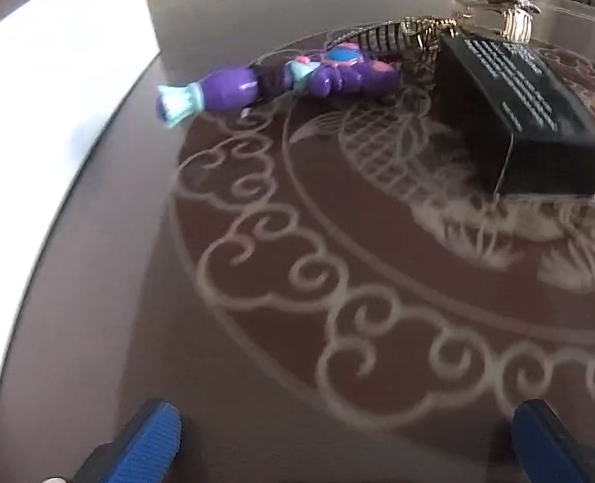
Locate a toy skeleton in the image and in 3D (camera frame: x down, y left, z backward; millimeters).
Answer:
(404, 36), at (-136, -65, -232)

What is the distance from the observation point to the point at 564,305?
129mm

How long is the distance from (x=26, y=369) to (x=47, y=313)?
1.06 inches

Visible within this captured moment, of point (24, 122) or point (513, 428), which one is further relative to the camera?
point (24, 122)

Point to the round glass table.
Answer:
(286,358)

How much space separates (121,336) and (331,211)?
0.10 metres

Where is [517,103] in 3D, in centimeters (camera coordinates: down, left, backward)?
(-6.4, -9.4, -15.2)

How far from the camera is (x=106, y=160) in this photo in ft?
0.70

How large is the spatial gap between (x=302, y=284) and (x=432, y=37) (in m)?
0.19

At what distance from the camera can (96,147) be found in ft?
0.74

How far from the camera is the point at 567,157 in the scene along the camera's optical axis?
0.14m

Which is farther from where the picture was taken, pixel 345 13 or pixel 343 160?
pixel 345 13

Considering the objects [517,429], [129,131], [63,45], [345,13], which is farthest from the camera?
[345,13]

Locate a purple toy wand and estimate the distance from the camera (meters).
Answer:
(280, 81), 0.202 meters

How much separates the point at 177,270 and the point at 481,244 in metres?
0.12

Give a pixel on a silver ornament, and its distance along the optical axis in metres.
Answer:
[508,10], 0.212 metres

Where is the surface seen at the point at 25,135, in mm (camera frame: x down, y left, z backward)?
(-54, 131, -157)

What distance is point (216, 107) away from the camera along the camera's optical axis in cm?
19.6

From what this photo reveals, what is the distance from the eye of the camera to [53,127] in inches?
7.07

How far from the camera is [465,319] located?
13.1 cm

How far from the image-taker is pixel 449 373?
120 millimetres
